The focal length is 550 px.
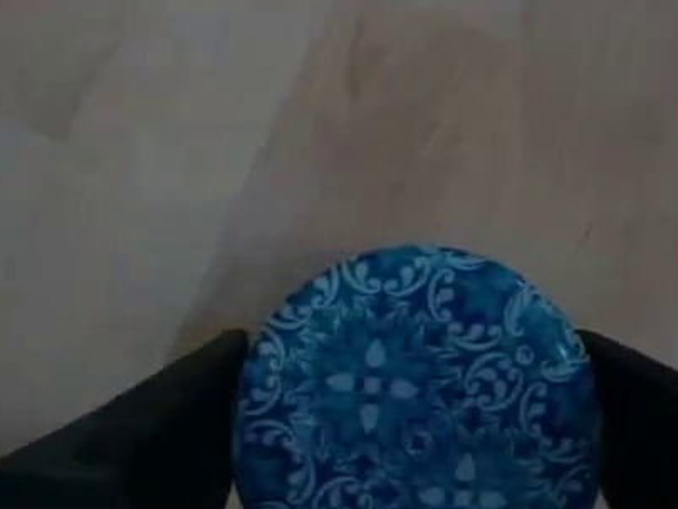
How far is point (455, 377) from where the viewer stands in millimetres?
85

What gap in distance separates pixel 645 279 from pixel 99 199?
0.428 ft

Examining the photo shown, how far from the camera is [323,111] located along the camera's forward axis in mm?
130

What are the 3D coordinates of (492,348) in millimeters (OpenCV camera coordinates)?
(24, 15, 86)

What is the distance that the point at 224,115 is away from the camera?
12.9 centimetres

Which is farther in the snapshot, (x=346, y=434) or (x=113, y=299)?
(x=113, y=299)

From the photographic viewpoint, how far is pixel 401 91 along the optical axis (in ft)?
0.429

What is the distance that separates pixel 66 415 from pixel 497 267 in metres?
0.100

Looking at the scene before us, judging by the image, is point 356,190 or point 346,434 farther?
point 356,190

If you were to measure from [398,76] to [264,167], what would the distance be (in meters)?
0.039

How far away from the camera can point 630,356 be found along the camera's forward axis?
0.294ft

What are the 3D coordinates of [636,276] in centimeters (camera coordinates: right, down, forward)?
(7.2, 0.5, 12.9)

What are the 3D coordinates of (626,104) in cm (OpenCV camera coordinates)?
(7.1, -3.7, 13.2)

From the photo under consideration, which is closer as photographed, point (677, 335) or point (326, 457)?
point (326, 457)

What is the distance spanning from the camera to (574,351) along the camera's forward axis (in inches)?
3.38

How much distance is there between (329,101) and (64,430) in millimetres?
91

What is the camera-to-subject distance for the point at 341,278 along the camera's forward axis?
8.8 cm

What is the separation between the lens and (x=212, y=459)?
3.34 inches

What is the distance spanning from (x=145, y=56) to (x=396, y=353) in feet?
0.307

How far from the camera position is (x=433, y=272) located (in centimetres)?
8.7

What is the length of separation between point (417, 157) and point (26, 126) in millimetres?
91
